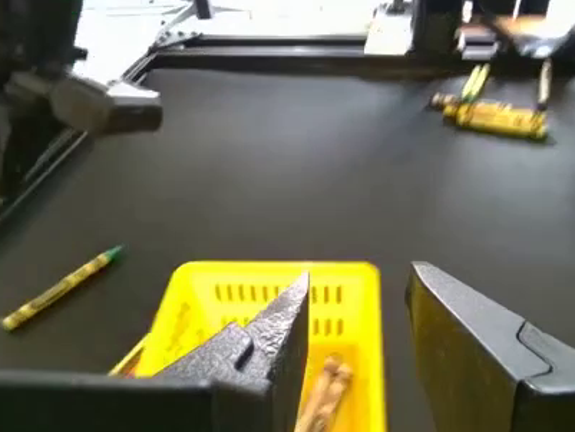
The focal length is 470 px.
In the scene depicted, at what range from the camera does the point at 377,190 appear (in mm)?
393

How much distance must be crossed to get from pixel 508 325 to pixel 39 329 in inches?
12.82

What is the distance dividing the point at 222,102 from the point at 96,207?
0.194 meters

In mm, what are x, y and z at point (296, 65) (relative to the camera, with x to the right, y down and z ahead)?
(11, -189, 578)

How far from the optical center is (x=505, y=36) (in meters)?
0.521

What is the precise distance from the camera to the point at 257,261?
346 mm

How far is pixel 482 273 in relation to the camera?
316 mm

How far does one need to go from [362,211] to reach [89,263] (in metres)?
0.216

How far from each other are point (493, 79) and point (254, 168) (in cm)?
29.5

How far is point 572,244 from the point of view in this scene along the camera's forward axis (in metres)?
0.325

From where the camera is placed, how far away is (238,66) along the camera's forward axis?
59.3 cm

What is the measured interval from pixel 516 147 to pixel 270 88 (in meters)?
0.280

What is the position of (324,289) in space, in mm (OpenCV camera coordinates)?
(21, 41, 263)

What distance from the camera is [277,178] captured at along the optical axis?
0.418 metres

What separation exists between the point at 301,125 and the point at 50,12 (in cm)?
27.3

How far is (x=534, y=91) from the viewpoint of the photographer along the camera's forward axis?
1.579ft

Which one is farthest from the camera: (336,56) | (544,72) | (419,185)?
(336,56)

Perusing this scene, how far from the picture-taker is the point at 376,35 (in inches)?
23.13

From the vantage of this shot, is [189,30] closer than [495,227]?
No

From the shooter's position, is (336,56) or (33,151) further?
(336,56)

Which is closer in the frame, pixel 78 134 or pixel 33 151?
pixel 33 151

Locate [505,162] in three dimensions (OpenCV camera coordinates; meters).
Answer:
(0.193, -0.047, 0.401)

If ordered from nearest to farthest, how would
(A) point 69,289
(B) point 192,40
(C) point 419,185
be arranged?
(A) point 69,289 → (C) point 419,185 → (B) point 192,40
